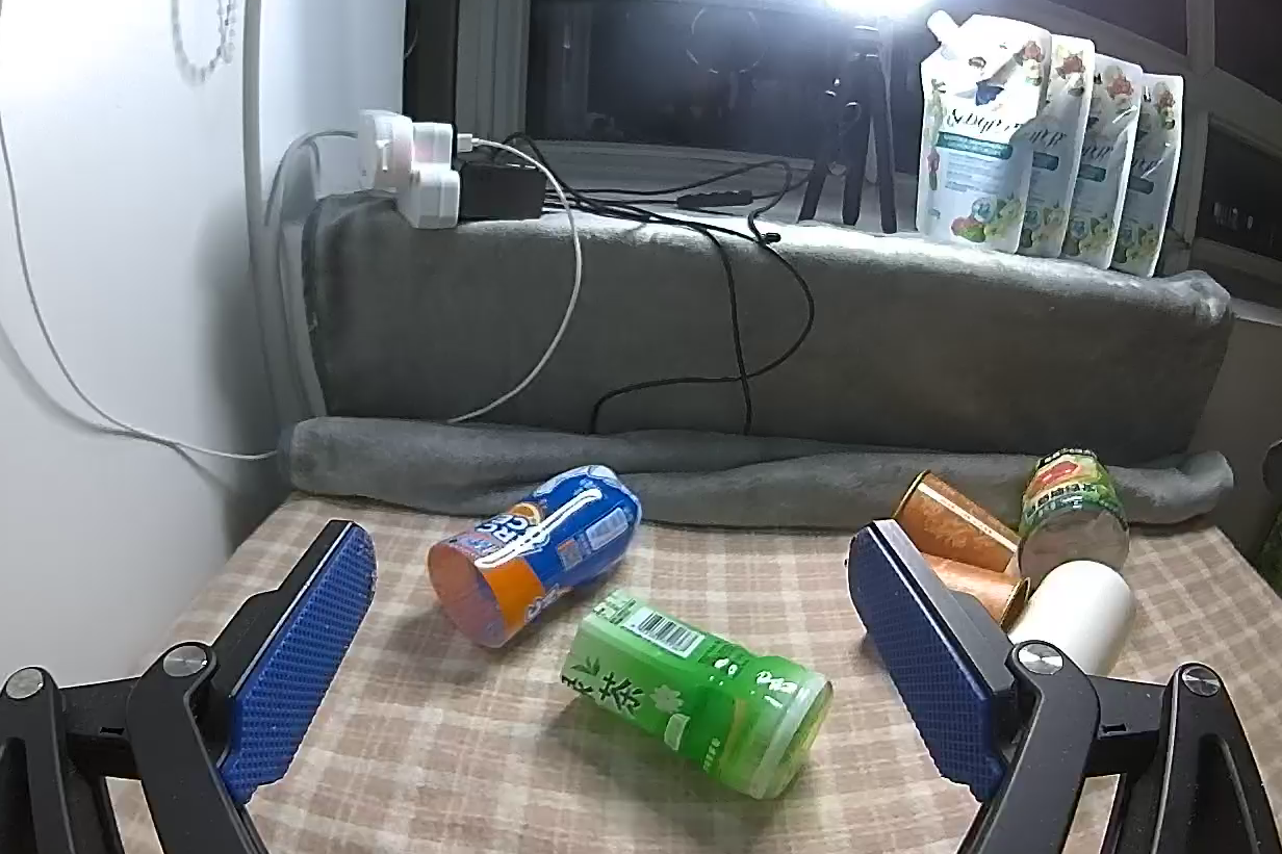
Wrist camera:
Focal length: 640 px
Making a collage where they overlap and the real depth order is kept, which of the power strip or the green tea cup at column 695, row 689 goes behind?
the power strip
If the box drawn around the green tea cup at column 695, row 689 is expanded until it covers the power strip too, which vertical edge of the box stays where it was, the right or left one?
right
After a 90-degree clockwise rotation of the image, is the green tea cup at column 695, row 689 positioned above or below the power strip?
below
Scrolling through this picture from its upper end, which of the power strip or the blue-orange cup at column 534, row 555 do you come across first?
the power strip
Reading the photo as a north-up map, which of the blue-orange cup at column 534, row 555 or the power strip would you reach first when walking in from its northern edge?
the power strip
